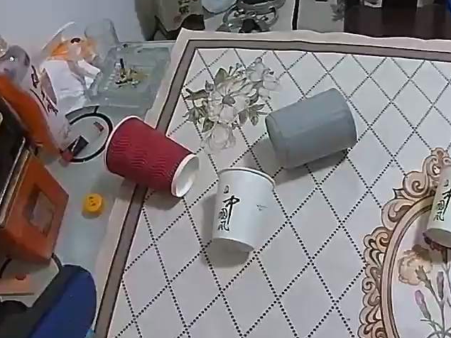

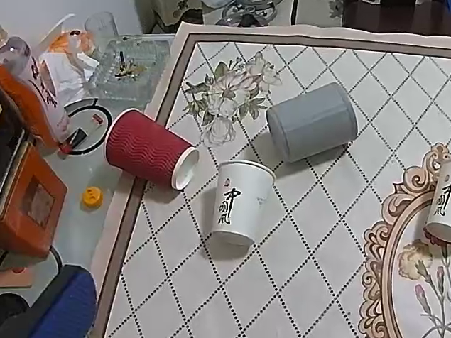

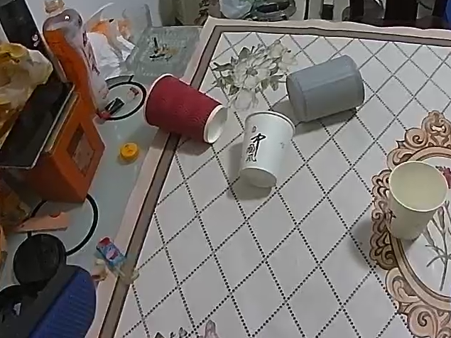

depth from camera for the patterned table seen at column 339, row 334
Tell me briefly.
Around 471 mm.
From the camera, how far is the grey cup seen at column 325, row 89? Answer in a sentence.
That's 647 mm.
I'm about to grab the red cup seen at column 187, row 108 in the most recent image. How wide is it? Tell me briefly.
Approximately 76 mm.
